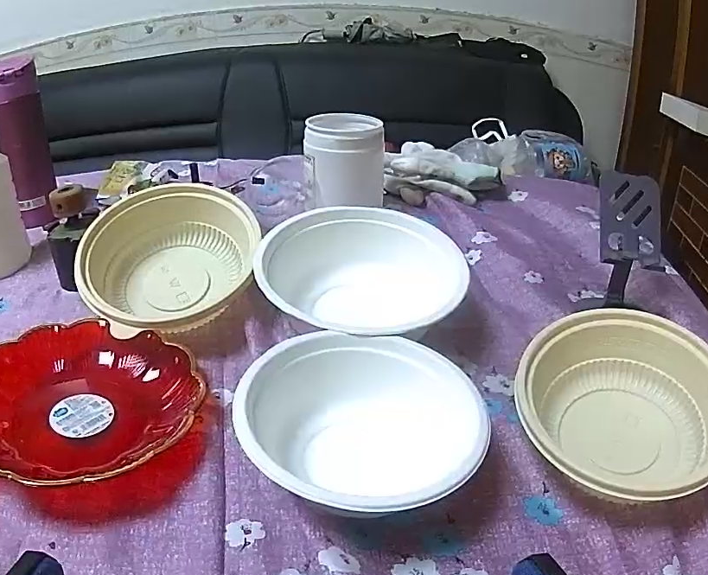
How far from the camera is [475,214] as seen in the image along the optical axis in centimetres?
56.6

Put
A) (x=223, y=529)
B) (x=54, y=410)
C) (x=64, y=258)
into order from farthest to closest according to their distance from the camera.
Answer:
1. (x=64, y=258)
2. (x=54, y=410)
3. (x=223, y=529)

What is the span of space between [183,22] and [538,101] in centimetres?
112.0

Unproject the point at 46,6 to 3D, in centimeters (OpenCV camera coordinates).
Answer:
(-99.6, -105.3, 145.2)

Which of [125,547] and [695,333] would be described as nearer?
[125,547]

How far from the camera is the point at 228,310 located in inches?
15.88

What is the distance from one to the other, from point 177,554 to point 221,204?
0.277m

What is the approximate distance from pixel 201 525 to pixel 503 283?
1.050 feet

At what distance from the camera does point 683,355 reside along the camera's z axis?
0.990 ft

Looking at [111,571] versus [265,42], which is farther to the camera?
[265,42]

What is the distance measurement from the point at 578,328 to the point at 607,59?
169.6cm

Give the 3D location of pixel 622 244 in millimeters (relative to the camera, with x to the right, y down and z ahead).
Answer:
(222, -45, 402)

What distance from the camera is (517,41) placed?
62.59 inches

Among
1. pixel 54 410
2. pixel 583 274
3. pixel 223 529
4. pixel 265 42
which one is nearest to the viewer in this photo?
pixel 223 529

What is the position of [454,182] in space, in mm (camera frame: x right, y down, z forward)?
(120, -127, 622)

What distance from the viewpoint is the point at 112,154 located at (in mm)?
1459

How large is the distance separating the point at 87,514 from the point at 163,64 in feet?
5.016

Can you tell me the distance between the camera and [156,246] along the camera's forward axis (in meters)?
0.413

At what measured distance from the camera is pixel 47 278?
1.513 feet

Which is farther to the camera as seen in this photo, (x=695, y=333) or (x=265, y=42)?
(x=265, y=42)

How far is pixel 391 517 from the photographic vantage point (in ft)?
0.833

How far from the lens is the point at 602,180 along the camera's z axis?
1.339ft

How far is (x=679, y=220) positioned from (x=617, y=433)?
1.163 meters
